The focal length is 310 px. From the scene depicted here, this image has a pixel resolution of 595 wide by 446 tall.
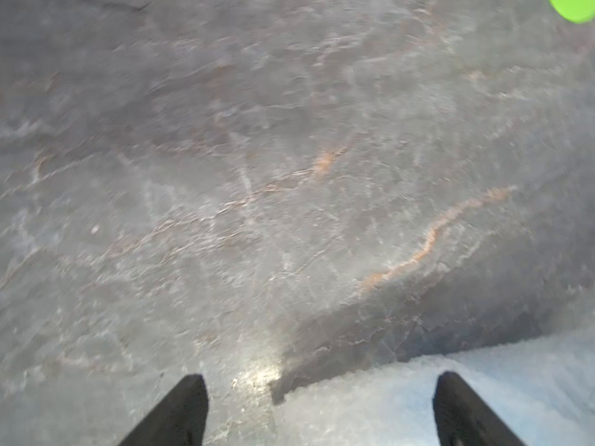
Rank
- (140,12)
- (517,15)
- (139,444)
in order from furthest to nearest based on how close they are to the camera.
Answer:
(517,15), (140,12), (139,444)

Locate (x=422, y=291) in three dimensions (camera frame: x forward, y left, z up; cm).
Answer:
(27.0, -10.9, -5.6)

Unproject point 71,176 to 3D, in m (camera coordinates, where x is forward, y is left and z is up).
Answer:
(0.222, 0.153, 0.030)

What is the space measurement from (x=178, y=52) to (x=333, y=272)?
192mm

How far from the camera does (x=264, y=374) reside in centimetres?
25.1

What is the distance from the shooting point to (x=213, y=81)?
0.764ft

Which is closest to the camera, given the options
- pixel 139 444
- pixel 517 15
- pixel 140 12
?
pixel 139 444

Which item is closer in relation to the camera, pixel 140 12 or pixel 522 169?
pixel 140 12

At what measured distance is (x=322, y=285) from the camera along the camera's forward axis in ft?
0.835

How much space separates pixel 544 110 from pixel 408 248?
7.19 inches

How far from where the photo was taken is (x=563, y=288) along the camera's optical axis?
0.295 metres

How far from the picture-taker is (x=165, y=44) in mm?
226

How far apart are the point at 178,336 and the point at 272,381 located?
0.259 ft

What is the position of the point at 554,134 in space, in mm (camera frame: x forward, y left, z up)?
(285, -244, 79)

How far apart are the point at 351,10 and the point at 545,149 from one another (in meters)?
0.216

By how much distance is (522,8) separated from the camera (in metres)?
0.273

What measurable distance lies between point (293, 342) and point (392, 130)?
0.181 m

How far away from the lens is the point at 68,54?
0.217m

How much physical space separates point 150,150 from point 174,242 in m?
0.063

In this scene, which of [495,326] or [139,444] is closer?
[139,444]

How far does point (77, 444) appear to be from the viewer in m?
0.232

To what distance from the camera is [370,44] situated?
251 mm
